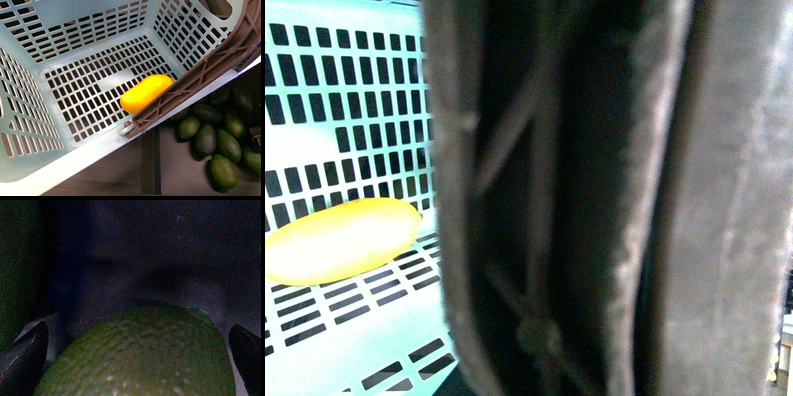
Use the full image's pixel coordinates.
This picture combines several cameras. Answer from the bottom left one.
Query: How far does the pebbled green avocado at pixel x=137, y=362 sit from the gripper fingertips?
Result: Around 4 centimetres.
